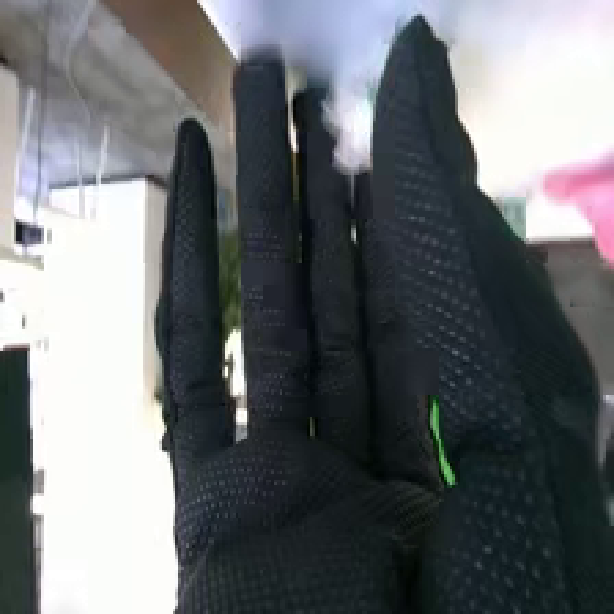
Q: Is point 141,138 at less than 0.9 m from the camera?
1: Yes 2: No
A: 2
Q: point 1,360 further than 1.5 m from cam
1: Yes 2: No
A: 2
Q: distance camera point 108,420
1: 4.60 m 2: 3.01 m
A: 2
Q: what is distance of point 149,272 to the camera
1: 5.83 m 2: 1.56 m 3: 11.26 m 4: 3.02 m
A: 4
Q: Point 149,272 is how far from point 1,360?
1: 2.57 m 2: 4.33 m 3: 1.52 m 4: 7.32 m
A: 1
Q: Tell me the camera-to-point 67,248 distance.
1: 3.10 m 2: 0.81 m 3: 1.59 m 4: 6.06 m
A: 1
